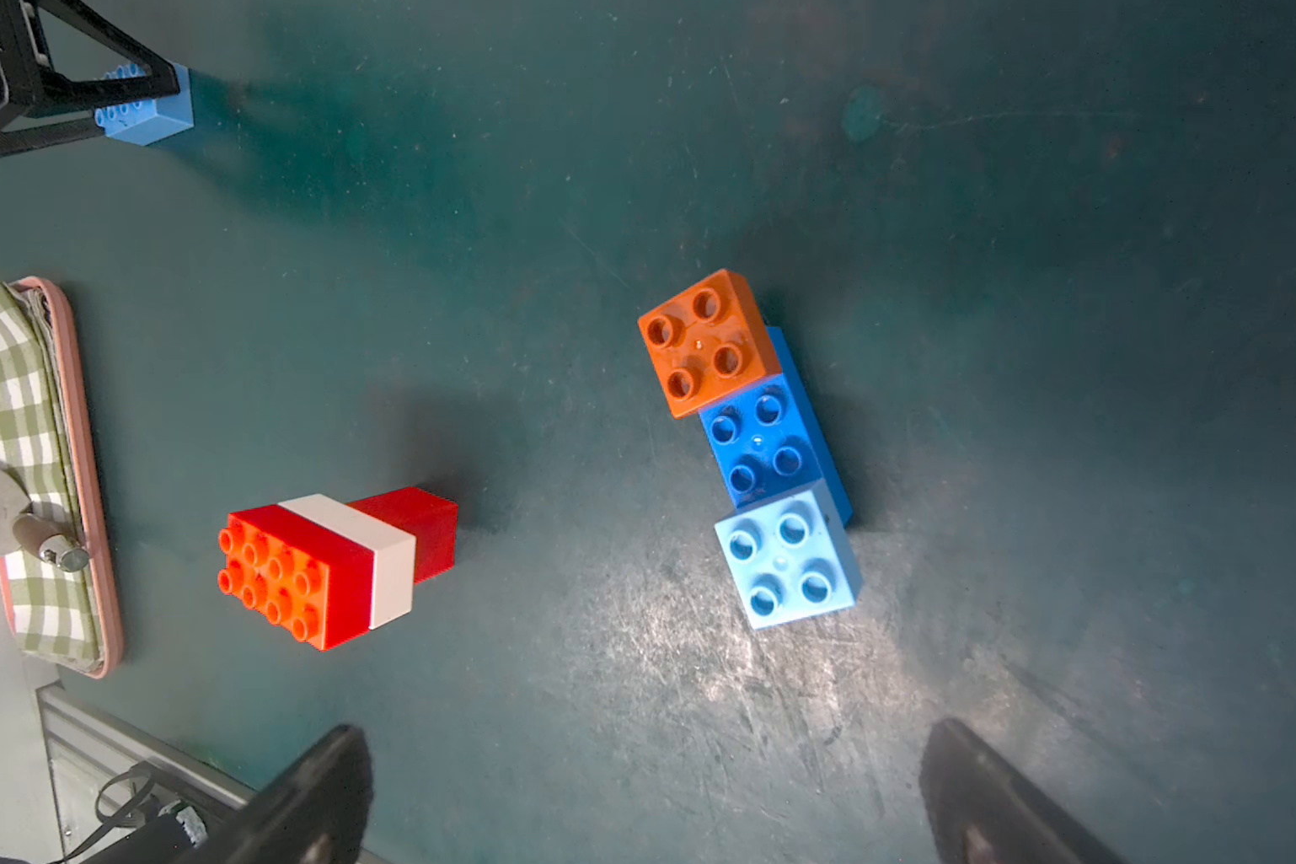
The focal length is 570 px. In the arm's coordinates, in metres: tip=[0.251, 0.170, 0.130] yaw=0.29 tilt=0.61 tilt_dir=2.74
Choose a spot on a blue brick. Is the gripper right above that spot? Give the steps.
Blue brick: at (766, 442)
Spot straight below the gripper: (760, 606)
Offset right in the picture ≈ -0.005 m
Offset up in the picture ≈ 0.042 m
Picture right, in the arm's axes = (cos(yaw), sin(yaw)) = (cos(0.29), sin(0.29)) = (0.958, 0.286)
Picture up, in the arm's axes = (-sin(yaw), cos(yaw)) = (-0.286, 0.958)
Move = offset right * picture right + offset up * picture up = -0.005 * (0.958, 0.286) + 0.042 * (-0.286, 0.958) = (-0.017, 0.039) m
Target = tip + move = (0.251, 0.170) + (-0.017, 0.039) = (0.234, 0.209) m
Length of the move = sqrt((-0.017)^2 + 0.039^2) = 0.043 m
Lined up (within 0.02 m)? 0.043 >= 0.02, so no
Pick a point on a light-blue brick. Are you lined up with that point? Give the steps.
Light-blue brick: at (787, 555)
Spot straight below the gripper: (760, 606)
Offset right in the picture ≈ 0.006 m
Offset up in the picture ≈ 0.014 m
Picture right, in the arm's axes = (cos(yaw), sin(yaw)) = (cos(0.29), sin(0.29)) = (0.958, 0.286)
Picture up, in the arm's axes = (-sin(yaw), cos(yaw)) = (-0.286, 0.958)
Move = offset right * picture right + offset up * picture up = 0.006 * (0.958, 0.286) + 0.014 * (-0.286, 0.958) = (0.002, 0.015) m
Target = tip + move = (0.251, 0.170) + (0.002, 0.015) = (0.253, 0.185) m
Length of the move = sqrt(0.002^2 + 0.015^2) = 0.015 m
Lined up (within 0.02 m)? 0.015 < 0.02, so yes
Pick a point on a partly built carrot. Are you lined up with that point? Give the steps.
Partly built carrot: at (338, 555)
Spot straight below the gripper: (760, 606)
Offset right in the picture ≈ -0.151 m
Offset up in the picture ≈ 0.000 m
Picture right, in the arm's axes = (cos(yaw), sin(yaw)) = (cos(0.29), sin(0.29)) = (0.958, 0.286)
Picture up, in the arm's axes = (-sin(yaw), cos(yaw)) = (-0.286, 0.958)
Move = offset right * picture right + offset up * picture up = -0.151 * (0.958, 0.286) + 0.000 * (-0.286, 0.958) = (-0.145, -0.043) m
Target = tip + move = (0.251, 0.170) + (-0.145, -0.043) = (0.106, 0.127) m
Length of the move = sqrt((-0.145)^2 + (-0.043)^2) = 0.151 m
Lined up (within 0.02 m)? 0.151 >= 0.02, so no
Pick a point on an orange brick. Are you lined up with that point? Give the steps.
Orange brick: at (701, 340)
Spot straight below the gripper: (760, 606)
Offset right in the picture ≈ -0.020 m
Offset up in the picture ≈ 0.072 m
Picture right, in the arm's axes = (cos(yaw), sin(yaw)) = (cos(0.29), sin(0.29)) = (0.958, 0.286)
Picture up, in the arm's axes = (-sin(yaw), cos(yaw)) = (-0.286, 0.958)
Move = offset right * picture right + offset up * picture up = -0.020 * (0.958, 0.286) + 0.072 * (-0.286, 0.958) = (-0.040, 0.063) m
Target = tip + move = (0.251, 0.170) + (-0.040, 0.063) = (0.211, 0.233) m
Length of the move = sqrt((-0.040)^2 + 0.063^2) = 0.075 m
Lined up (within 0.02 m)? 0.075 >= 0.02, so no
